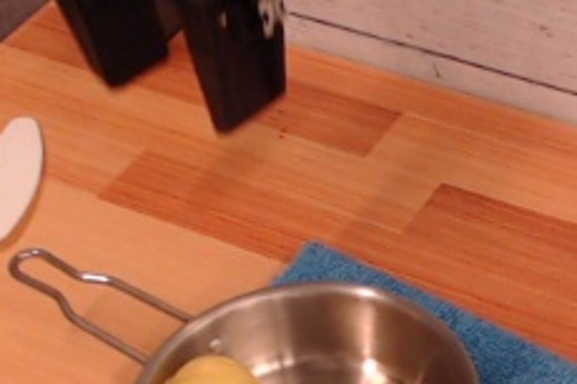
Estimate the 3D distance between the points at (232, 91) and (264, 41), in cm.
2.2
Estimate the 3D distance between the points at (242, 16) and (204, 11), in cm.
1.2
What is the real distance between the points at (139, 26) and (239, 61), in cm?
6.0
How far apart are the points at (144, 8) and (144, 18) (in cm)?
0.3
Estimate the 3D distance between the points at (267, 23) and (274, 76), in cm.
3.6
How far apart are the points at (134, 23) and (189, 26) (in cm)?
6.5
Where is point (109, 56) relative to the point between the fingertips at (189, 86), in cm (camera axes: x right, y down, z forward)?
-2.7, -1.1, 0.5
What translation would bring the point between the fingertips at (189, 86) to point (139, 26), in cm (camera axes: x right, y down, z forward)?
-1.8, -2.1, 1.0
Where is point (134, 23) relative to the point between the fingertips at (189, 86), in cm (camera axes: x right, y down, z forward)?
-1.9, -2.2, 0.8
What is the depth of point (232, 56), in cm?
44.1
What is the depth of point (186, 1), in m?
0.433
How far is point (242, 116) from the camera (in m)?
0.459
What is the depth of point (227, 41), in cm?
43.7
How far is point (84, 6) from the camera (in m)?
0.479
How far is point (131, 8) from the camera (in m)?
0.494
